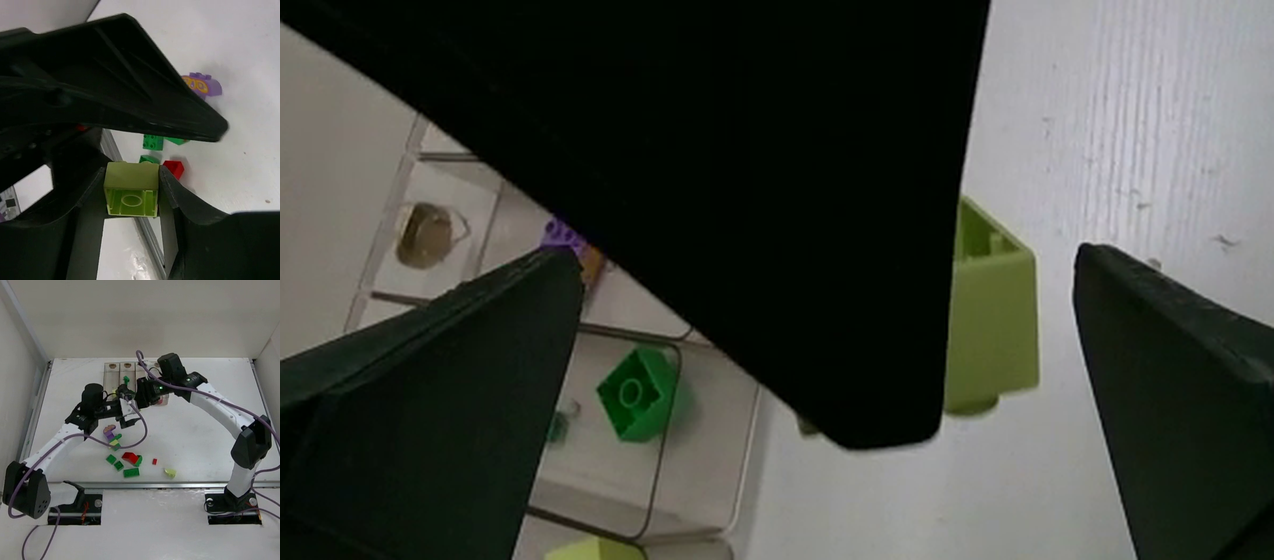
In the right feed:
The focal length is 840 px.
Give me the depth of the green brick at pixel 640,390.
Roughly 38.9 centimeters from the viewpoint.

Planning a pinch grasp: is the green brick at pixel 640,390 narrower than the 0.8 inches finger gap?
No

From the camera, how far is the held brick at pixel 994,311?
I'd estimate 10.5 centimeters.

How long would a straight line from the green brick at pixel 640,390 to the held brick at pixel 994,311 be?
Close to 31.8 centimeters.

